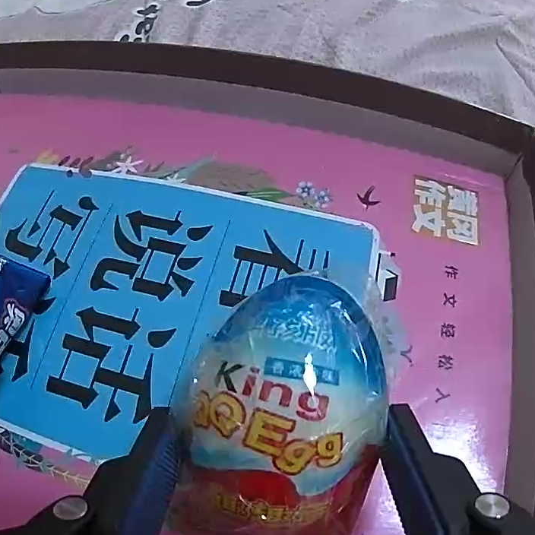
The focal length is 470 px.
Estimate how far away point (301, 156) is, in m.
0.197
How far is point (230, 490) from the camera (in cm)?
9.5
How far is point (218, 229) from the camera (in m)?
0.179
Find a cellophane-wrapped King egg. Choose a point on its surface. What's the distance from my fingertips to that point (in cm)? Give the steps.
Where the fingertips would meet: pixel (288, 425), depth ≈ 12.9 cm
Cellophane-wrapped King egg: pixel (282, 401), depth ≈ 9.6 cm
Forward = object depth - fingertip depth = 9.6 - 12.9 = -3.3 cm
Right of the fingertips ≈ -0.1 cm
Down from the fingertips ≈ -1.5 cm
Distance = √(forward² + right² + down²) = √((-3.3)² + (-0.1)² + (-1.5)²) = 3.6 cm
